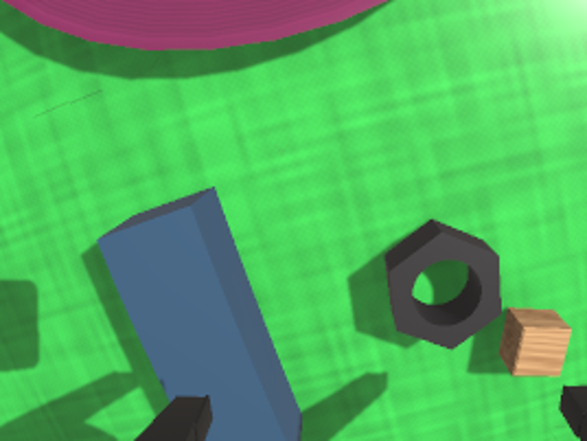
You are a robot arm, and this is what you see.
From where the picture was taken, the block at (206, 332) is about 172 mm away.
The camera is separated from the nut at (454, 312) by 190 mm.
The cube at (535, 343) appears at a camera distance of 181 mm.
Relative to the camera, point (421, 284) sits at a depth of 200 mm.
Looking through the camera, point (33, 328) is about 217 mm away.
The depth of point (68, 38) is 188 mm.
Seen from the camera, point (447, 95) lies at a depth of 183 mm.
